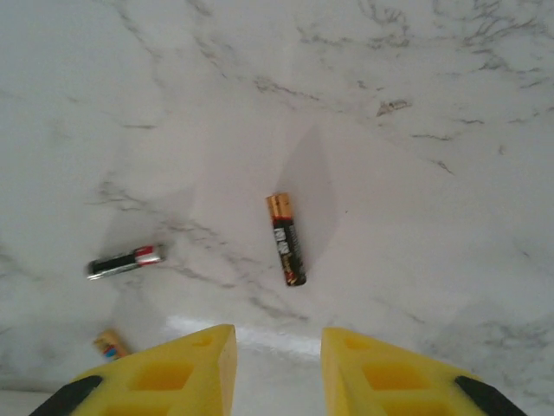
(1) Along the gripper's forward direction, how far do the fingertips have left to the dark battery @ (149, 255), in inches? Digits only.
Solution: 2.8
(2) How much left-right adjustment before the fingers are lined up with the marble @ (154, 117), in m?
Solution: left by 0.062
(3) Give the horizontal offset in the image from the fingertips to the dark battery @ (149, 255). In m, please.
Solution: left by 0.064
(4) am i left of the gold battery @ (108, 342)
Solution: No.
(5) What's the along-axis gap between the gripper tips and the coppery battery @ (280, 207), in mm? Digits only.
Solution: 70
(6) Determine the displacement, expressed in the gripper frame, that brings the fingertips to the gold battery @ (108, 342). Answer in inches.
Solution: left by 3.5, then down by 2.6, then forward by 2.5
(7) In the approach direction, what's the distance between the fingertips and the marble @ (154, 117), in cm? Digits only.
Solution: 10.0
